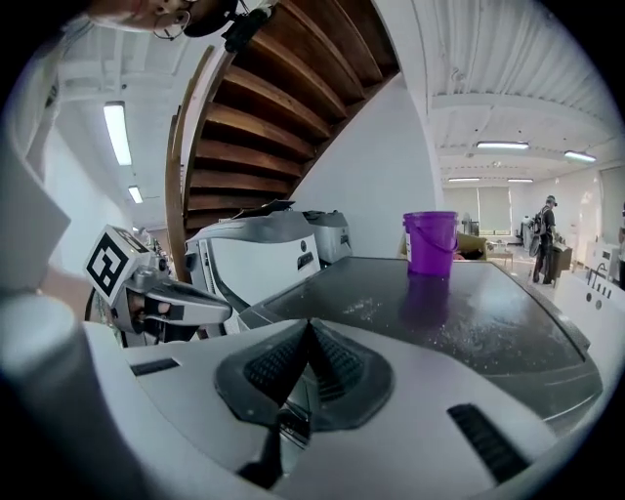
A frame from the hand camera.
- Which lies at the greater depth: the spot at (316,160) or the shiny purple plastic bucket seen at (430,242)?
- The spot at (316,160), it's more distant.
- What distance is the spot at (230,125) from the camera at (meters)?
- The depth is 0.764 meters.
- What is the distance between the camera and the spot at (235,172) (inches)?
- It's 49.1 inches away.
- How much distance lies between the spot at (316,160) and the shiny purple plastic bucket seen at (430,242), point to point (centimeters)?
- approx 160.2 centimeters
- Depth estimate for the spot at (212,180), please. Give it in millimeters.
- Roughly 1082 millimeters from the viewpoint.
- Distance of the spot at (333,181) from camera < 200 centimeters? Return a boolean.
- true
